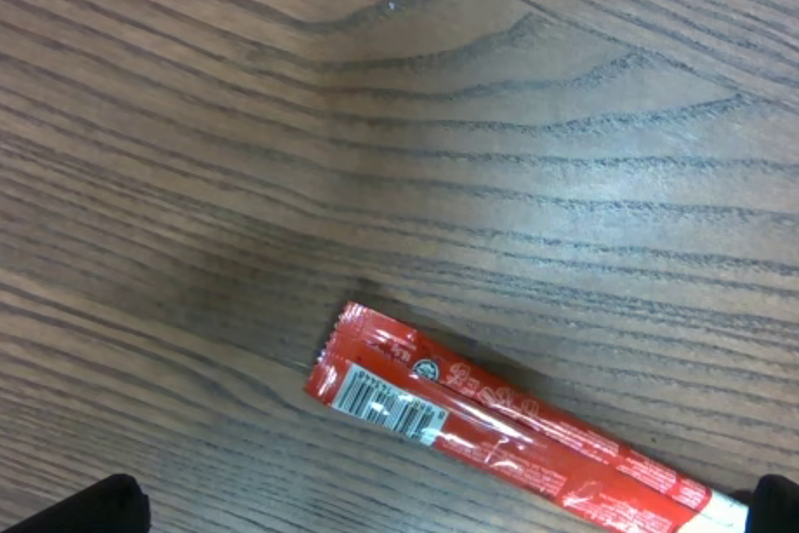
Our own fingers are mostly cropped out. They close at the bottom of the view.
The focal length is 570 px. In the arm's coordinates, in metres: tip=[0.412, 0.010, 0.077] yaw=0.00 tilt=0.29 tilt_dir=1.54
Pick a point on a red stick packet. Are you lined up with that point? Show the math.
Red stick packet: pixel (363, 382)
Where the gripper would land: (432, 382)
Offset right in the picture ≈ -0.021 m
Offset up in the picture ≈ -0.001 m
Picture right, in the arm's axes = (cos(yaw), sin(yaw)) = (cos(0.00), sin(0.00)) = (1.000, 0.000)
Picture up, in the arm's axes = (-sin(yaw), cos(yaw)) = (0.000, 1.000)
Move = offset right · picture right + offset up · picture up = -0.021 · (1.000, 0.000) + (-0.001) · (0.000, 1.000) = (-0.021, -0.001) m
Target = tip + move = (0.412, 0.010) + (-0.021, -0.001) = (0.391, 0.009) m
Distance to move = √((-0.021)² + (-0.001)²) = 0.021 m
Lined up (within 0.02 m)? 0.021 ≥ 0.02, so no
